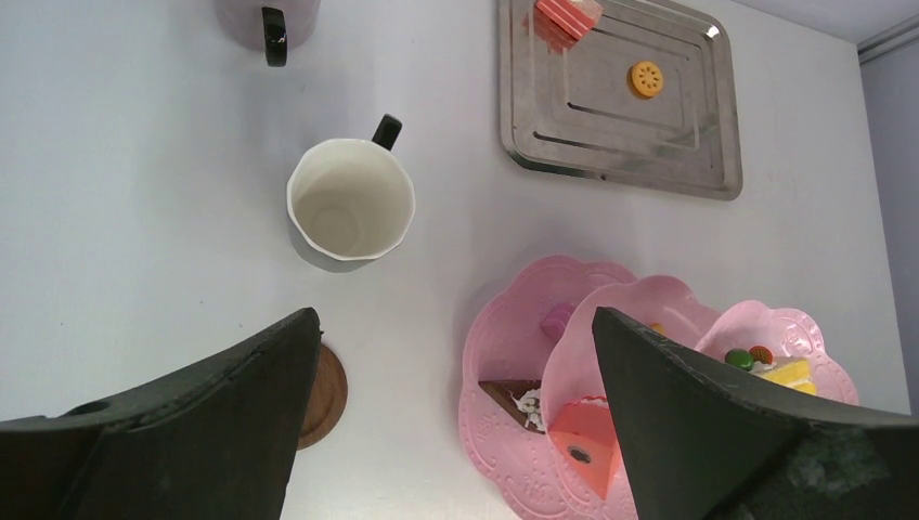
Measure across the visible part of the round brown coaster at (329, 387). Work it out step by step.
Actual size ≈ 6.7 cm
Edges: (316, 442), (337, 359)
Apparent size = √((337 − 316)² + (442 − 359)²) = 86 px
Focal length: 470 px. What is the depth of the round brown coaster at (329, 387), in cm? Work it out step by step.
Depth = focal length × actual size / apparent size = 470 × 6.7 / 86 = 36.6 cm
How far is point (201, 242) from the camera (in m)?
0.37
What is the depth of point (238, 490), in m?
0.10
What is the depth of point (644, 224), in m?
0.54
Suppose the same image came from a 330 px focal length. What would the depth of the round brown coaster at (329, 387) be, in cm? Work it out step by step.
Depth = focal length × actual size / apparent size = 330 × 6.7 / 86 = 25.7 cm
